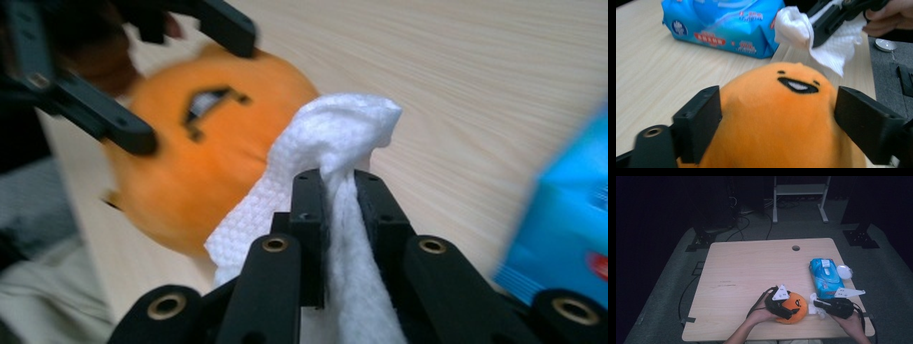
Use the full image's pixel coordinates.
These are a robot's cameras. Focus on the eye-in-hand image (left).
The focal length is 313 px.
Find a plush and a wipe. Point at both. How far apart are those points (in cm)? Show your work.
Plush: at (215, 165), depth ~ 12.3 cm
Wipe: at (344, 129), depth ~ 10.3 cm
Offset across the image ~ 5.0 cm
Depth offset = 12.3 - 10.3 = 2.0 cm
Distance = sqrt(offset across the image**2 + depth offset**2) = sqrt(5.0**2 + 2.0**2) = 5.4 cm
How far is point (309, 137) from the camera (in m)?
0.10
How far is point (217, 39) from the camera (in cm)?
17.5
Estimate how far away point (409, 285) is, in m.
0.06
